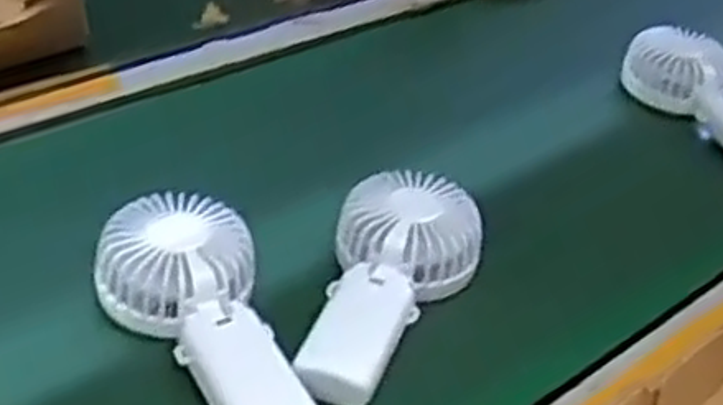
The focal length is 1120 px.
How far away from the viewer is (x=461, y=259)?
693 millimetres

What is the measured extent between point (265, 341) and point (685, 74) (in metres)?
0.503

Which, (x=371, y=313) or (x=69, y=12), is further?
(x=69, y=12)

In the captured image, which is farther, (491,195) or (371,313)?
(491,195)

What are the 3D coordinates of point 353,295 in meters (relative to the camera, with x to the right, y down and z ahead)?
(-0.005, 0.053, 0.645)

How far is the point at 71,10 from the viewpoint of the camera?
0.879 meters

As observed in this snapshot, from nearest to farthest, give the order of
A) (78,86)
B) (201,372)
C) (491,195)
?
(201,372) → (491,195) → (78,86)

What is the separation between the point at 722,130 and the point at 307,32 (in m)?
0.378

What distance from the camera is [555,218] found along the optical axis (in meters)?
0.685

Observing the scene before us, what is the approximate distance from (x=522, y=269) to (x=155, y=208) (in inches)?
8.92

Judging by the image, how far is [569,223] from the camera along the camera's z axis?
26.75 inches

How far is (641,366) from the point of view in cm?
59.9

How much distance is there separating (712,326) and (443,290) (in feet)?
0.545

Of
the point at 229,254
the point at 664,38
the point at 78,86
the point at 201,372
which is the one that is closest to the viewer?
the point at 201,372

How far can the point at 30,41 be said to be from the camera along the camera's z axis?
84.4 centimetres

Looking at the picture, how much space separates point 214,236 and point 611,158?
238 millimetres

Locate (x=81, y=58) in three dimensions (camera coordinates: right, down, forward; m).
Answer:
(-0.227, -0.117, 0.912)

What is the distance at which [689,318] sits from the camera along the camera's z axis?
603 millimetres

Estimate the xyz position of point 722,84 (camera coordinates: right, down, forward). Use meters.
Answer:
(0.305, -0.100, 0.935)

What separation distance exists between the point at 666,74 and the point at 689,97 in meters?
0.034

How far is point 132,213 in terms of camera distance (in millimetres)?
651

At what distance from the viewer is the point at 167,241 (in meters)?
0.632

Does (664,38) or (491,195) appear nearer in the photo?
(491,195)
